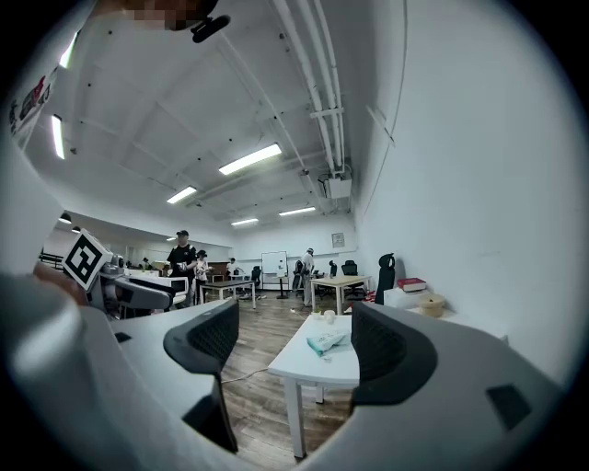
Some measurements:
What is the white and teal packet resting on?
It is resting on the white table between your gripper's fingers.

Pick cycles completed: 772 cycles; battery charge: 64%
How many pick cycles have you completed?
772 cycles

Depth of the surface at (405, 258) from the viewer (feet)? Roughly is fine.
4 ft

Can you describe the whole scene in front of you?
You are in a large white room with a wood-look floor, exposed pipes and bright rectangular lights overhead. Several people stand among tables and chairs in the background, and a white table with a few items on it is close by. Your own gripper's dark, ridged fingers show in the foreground.

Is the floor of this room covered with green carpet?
No, it's wood-look flooring.

